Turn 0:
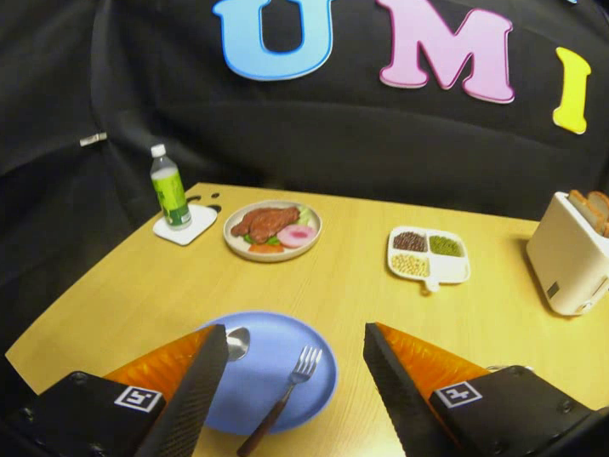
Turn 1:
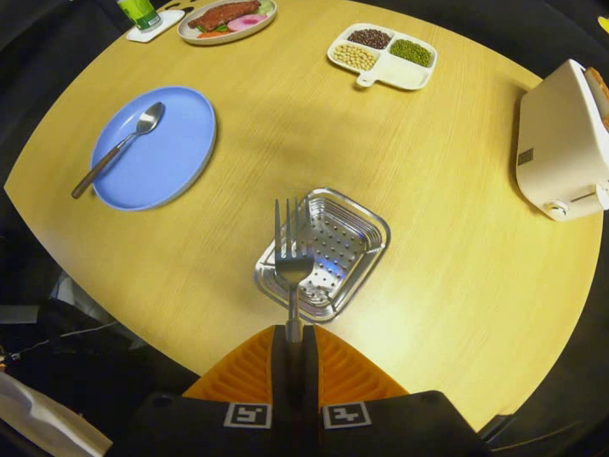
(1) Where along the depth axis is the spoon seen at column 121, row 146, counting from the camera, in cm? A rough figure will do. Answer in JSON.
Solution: {"estimate_cm": 32}
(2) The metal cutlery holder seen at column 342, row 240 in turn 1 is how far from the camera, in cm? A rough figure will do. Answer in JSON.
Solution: {"estimate_cm": 29}
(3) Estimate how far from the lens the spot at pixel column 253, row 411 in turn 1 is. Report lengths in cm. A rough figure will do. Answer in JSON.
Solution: {"estimate_cm": 6}
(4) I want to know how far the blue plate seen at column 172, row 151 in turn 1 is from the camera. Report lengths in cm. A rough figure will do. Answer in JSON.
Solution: {"estimate_cm": 33}
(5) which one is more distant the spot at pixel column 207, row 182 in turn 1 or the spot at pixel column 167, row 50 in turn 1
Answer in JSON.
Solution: {"estimate": "spot at pixel column 167, row 50 in turn 1"}
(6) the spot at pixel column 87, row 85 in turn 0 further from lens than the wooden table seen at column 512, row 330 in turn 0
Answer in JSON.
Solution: {"estimate": true}
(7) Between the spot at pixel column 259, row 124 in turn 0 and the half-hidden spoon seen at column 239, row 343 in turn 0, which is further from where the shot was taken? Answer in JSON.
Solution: {"estimate": "spot at pixel column 259, row 124 in turn 0"}
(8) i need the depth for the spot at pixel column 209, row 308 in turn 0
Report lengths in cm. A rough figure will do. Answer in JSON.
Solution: {"estimate_cm": 40}
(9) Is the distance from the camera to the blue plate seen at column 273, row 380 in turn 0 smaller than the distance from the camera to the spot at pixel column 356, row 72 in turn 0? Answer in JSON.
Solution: {"estimate": true}
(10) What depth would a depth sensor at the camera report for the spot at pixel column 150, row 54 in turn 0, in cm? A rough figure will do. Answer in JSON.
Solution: {"estimate_cm": 60}
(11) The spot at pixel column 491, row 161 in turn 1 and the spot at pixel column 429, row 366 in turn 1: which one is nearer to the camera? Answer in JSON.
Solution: {"estimate": "spot at pixel column 429, row 366 in turn 1"}
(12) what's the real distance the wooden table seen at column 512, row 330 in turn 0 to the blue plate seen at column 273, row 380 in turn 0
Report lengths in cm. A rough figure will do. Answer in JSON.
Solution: {"estimate_cm": 37}
